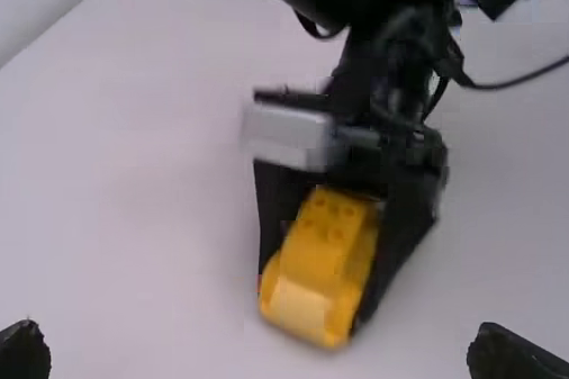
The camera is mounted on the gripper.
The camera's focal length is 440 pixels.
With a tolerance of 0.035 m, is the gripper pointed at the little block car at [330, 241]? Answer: nope
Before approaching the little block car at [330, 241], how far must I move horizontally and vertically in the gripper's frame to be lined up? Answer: right by 0.041 m; down by 0.057 m
